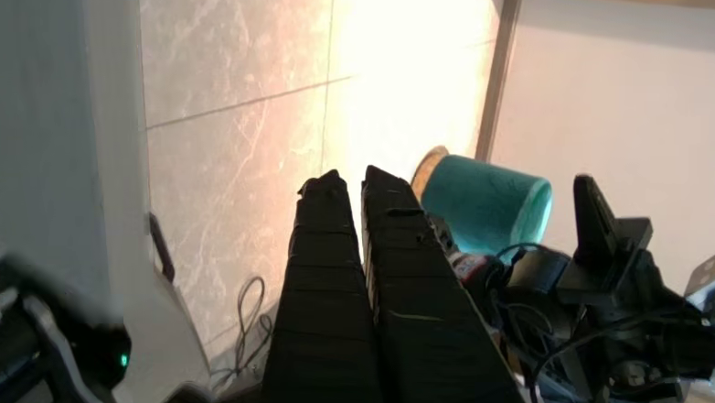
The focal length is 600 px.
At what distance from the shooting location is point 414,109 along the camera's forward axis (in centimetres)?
214.3

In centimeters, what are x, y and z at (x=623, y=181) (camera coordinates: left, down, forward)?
(-104.2, -7.6, 248.2)

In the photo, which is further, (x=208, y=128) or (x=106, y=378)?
(x=208, y=128)

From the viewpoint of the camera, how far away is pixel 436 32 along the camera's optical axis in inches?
81.67

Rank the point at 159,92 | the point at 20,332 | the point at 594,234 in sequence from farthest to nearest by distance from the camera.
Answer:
the point at 159,92
the point at 20,332
the point at 594,234

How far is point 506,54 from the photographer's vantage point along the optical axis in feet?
8.185

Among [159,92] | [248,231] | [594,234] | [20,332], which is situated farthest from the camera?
[248,231]

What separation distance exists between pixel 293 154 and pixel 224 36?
446 millimetres

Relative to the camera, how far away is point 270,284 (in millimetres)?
1718

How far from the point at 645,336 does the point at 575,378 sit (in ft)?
0.235

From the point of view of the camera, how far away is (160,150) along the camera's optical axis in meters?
1.188

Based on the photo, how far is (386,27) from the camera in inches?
70.64

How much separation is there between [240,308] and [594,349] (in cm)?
122.6

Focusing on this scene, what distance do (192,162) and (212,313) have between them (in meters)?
0.466

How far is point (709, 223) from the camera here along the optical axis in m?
2.257

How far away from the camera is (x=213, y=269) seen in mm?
1481

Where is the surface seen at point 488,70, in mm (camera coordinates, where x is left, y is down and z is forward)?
(-538, -550, 2590)

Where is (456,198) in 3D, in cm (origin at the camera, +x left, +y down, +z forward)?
(-35.4, -1.0, 224.9)

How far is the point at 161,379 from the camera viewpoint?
102.5cm

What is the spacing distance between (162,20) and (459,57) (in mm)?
1441

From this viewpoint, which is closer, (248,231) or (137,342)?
(137,342)

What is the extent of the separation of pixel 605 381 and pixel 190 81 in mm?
949

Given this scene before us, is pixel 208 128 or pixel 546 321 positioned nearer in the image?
pixel 546 321
